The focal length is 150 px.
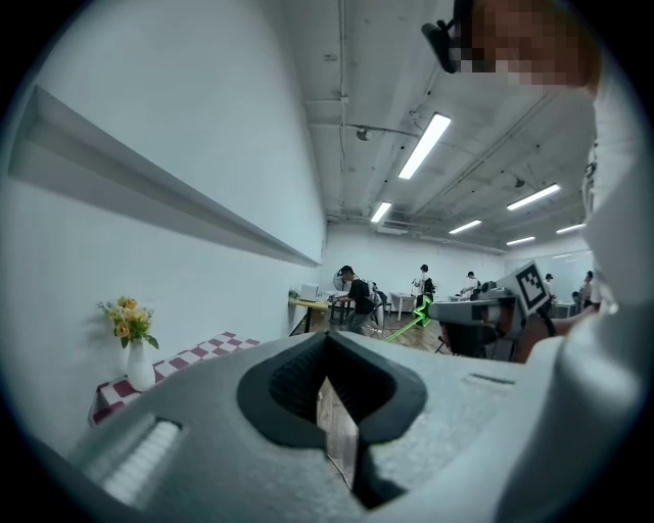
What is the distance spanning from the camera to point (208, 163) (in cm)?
46.8

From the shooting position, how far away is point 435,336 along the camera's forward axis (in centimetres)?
300.8

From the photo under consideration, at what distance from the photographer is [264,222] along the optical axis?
1.025 meters

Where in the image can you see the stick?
[408,325]

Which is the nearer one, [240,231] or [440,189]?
[240,231]

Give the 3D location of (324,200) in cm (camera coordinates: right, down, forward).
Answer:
(-7.4, -159.9, 400.3)

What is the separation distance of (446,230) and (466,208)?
3.334 feet

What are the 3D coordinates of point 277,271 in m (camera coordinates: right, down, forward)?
(-0.594, 0.135, 1.790)

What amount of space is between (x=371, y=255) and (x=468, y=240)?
3826mm

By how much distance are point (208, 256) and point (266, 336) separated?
1203mm

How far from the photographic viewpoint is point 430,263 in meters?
4.771

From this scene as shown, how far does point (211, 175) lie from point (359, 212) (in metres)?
4.569

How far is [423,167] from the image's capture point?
2.453 metres

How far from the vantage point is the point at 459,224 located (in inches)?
169.25

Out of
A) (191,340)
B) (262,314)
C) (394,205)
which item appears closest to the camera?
(191,340)

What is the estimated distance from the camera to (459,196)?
318.7 centimetres

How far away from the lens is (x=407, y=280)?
4.803 metres

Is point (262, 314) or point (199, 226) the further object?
point (262, 314)
